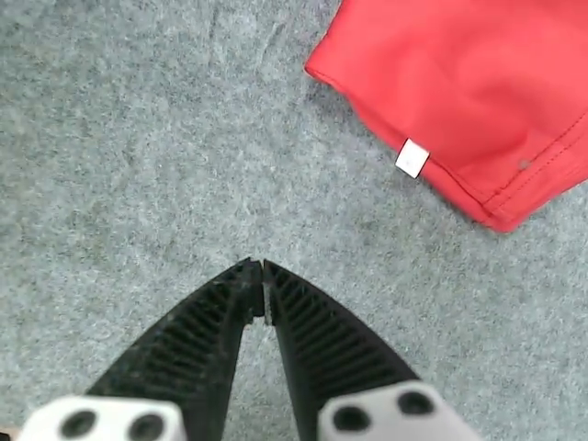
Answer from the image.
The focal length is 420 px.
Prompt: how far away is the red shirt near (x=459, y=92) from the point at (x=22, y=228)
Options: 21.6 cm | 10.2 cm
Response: 21.6 cm

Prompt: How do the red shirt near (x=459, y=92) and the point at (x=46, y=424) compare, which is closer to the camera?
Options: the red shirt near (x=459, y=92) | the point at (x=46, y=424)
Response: the point at (x=46, y=424)

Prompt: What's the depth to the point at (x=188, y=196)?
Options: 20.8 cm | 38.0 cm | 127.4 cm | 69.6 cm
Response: 20.8 cm

